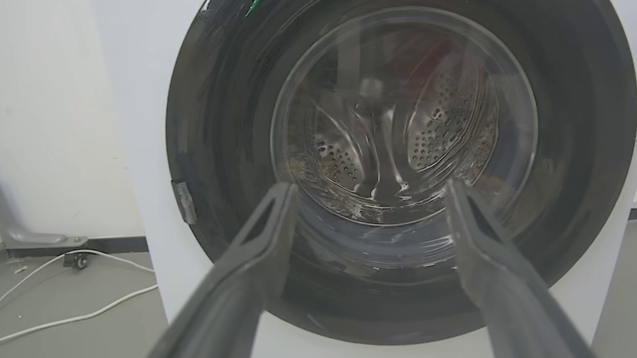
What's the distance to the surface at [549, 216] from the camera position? approximately 41.9 centimetres
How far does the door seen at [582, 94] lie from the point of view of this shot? approximately 35.7 centimetres
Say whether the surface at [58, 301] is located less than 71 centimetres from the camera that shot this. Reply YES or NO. NO
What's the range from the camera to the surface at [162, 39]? approximately 38.6 centimetres
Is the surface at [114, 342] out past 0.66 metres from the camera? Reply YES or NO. YES
